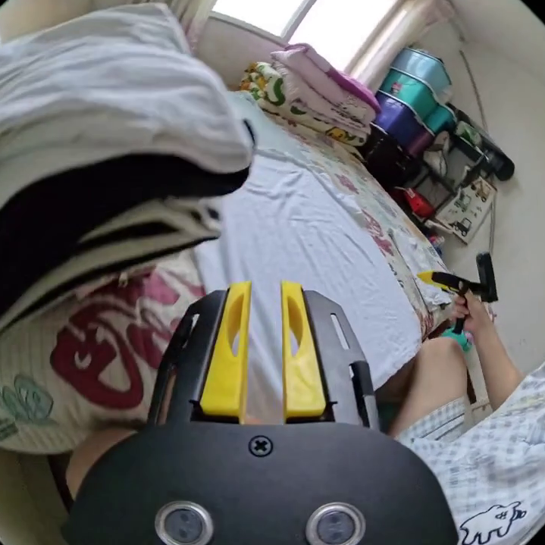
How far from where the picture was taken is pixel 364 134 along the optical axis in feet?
5.535

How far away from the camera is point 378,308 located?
0.541m

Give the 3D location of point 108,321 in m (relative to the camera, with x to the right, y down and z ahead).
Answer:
(-0.221, 0.064, 0.230)

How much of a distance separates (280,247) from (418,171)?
3.046 meters

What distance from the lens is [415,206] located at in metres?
2.142

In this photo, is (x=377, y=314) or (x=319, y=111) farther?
(x=319, y=111)

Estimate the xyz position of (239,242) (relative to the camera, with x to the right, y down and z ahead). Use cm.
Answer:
(-6.8, -6.1, 43.1)

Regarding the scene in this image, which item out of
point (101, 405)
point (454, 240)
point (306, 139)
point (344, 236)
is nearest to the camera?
point (101, 405)

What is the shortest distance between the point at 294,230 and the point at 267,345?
32.0 cm

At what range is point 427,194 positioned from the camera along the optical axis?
2.420 meters

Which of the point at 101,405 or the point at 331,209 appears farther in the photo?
the point at 331,209

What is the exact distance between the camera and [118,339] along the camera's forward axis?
0.228 meters

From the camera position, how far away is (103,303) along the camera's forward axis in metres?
0.242

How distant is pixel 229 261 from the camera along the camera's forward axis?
1.287 ft

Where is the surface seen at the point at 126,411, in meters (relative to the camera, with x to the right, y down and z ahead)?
(-0.188, 0.179, 0.198)

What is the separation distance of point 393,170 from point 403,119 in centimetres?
67.1

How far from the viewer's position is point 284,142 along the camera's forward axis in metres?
0.978

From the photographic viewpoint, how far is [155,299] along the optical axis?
0.295 metres

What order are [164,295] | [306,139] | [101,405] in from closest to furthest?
[101,405] < [164,295] < [306,139]

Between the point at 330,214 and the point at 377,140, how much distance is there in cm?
198.1

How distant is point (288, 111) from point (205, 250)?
63.09 inches

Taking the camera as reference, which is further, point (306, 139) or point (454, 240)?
point (454, 240)

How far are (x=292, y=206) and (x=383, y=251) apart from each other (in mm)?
461
